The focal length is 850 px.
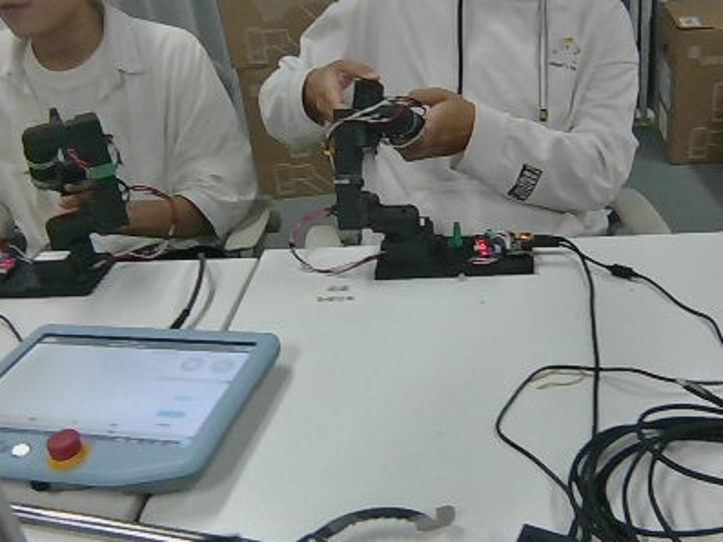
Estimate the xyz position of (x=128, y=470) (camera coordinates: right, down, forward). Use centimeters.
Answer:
(-20.0, 17.2, 75.8)

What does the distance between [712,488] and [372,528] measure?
0.28 meters

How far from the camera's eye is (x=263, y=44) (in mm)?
2773

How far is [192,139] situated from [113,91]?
141 mm

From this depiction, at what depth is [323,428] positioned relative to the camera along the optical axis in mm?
821

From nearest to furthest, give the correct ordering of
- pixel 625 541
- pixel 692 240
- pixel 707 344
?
pixel 625 541
pixel 707 344
pixel 692 240

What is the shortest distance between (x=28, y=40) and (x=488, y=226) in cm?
78.6

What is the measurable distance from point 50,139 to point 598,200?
78.9 centimetres

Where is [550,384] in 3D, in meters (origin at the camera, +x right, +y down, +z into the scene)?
(0.188, 0.113, 0.831)

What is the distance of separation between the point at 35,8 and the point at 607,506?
1078mm

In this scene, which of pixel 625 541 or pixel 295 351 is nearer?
pixel 625 541

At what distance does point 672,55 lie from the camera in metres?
2.77

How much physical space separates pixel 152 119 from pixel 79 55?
0.485ft

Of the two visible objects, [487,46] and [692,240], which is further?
[487,46]

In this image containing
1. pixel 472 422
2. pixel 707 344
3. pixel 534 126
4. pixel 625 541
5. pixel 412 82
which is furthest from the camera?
pixel 412 82

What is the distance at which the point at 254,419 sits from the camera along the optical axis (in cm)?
84.9

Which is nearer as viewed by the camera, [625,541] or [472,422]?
[625,541]

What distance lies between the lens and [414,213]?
1.03 m

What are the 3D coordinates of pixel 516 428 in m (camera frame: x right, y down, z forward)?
(0.144, 0.147, 0.784)

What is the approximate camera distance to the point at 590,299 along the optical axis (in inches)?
37.35

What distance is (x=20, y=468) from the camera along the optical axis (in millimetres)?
777

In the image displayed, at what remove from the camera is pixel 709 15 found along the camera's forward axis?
2740 millimetres

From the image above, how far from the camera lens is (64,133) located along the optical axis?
1065 mm
